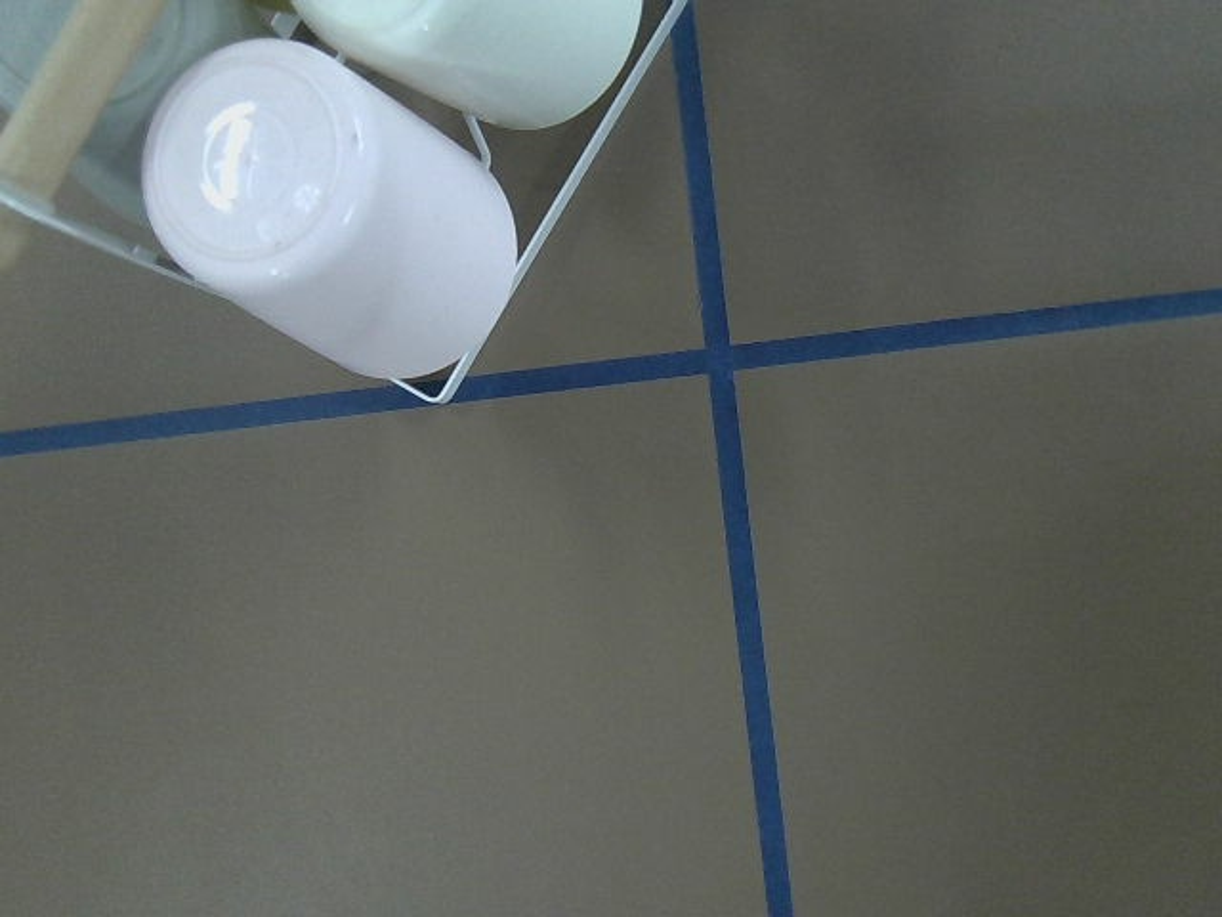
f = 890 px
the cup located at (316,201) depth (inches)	8
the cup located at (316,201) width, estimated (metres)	0.06
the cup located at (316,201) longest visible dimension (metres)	0.10
